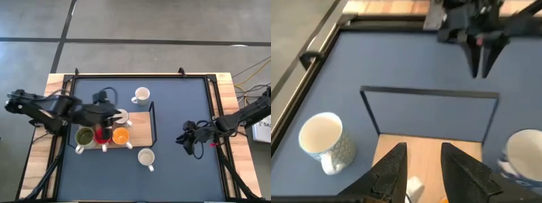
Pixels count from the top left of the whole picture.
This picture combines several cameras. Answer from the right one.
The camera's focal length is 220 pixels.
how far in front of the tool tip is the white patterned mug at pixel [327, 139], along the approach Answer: Approx. 27.6 cm.
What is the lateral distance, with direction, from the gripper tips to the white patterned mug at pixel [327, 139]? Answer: 16.1 cm left, approximately.
